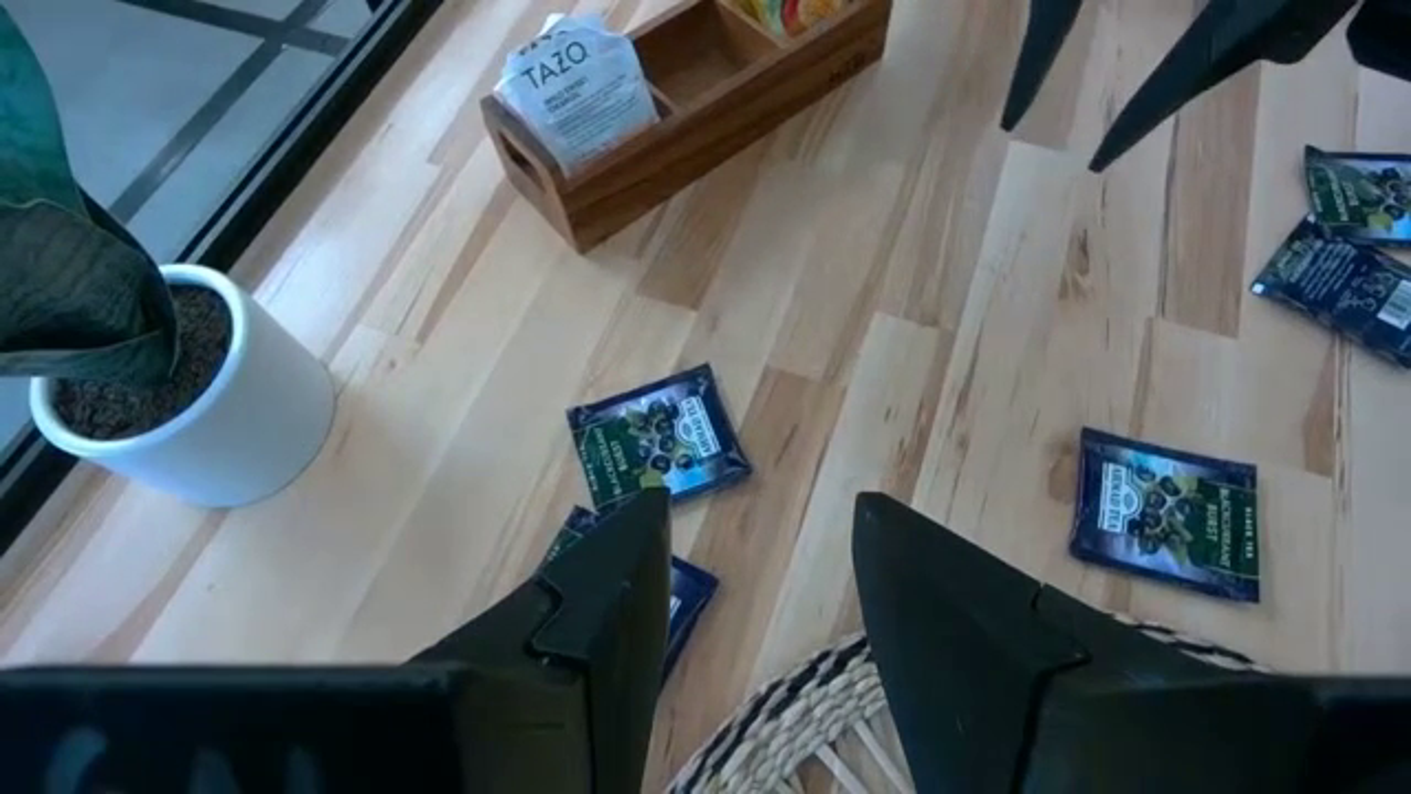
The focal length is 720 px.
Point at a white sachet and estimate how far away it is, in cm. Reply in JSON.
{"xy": [569, 87], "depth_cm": 36.8}
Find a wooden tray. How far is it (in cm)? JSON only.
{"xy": [614, 188], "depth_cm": 39.2}
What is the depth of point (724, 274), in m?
0.397
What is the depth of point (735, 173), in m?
0.429
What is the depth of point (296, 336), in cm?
39.7
